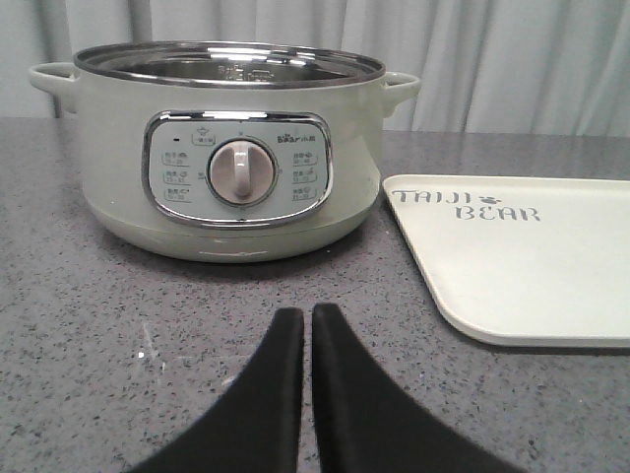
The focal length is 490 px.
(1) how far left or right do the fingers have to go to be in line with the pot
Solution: left 4.2 cm
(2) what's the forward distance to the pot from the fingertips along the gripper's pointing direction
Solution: around 18.4 cm
